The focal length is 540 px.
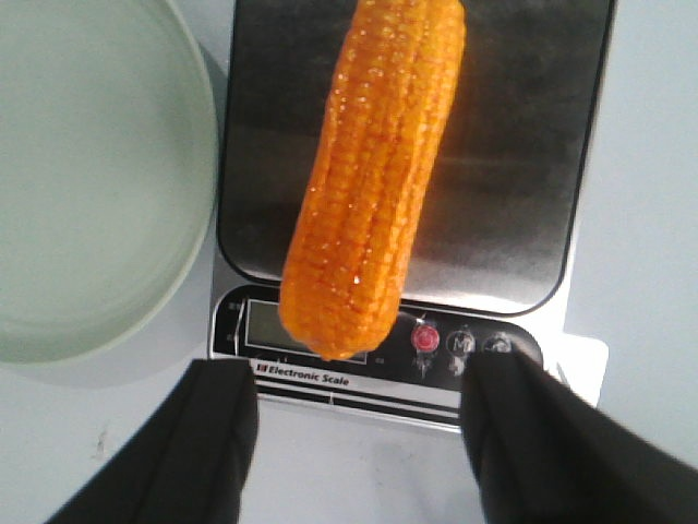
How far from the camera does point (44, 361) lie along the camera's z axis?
245 millimetres

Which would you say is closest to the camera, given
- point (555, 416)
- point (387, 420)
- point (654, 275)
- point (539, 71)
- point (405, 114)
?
point (555, 416)

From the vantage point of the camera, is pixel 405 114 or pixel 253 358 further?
pixel 253 358

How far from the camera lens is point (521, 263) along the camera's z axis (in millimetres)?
203

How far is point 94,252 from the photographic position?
260mm

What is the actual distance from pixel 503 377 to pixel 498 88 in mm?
123

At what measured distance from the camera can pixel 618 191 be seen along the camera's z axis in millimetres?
231

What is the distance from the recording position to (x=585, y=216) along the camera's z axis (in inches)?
9.21

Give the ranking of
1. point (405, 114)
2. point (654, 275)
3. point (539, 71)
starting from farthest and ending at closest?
point (654, 275), point (539, 71), point (405, 114)

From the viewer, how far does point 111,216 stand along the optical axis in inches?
10.09

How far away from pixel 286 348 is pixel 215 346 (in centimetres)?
3.2

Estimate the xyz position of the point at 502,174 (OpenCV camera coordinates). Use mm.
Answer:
(58, -28, 200)

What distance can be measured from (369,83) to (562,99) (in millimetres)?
75

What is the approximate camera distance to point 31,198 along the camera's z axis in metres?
0.261

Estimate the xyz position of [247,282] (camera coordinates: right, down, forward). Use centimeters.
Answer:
(-4.3, 1.4, 23.4)

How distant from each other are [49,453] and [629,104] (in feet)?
1.079

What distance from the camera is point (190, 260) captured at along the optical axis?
0.228 metres

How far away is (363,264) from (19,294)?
192 mm

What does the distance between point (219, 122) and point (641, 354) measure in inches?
8.34

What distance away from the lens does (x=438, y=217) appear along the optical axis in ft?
0.673

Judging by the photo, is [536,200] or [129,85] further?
[129,85]

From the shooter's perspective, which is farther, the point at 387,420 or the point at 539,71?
the point at 387,420

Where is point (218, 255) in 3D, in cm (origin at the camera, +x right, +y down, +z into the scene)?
(-5.5, 0.3, 23.4)
